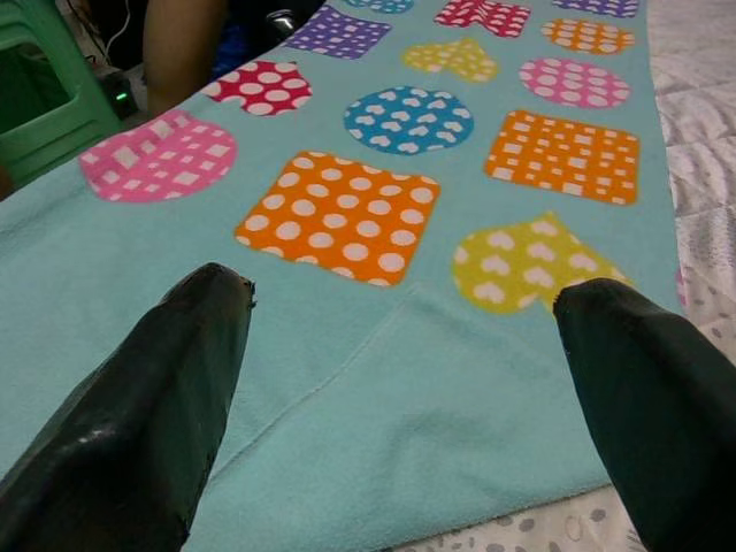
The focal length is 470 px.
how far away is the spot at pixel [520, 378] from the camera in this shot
27.5 centimetres
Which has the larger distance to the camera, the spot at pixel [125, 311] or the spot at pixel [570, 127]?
the spot at pixel [570, 127]
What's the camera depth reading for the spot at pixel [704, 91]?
57.8 centimetres
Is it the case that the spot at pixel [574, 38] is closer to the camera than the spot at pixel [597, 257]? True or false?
false
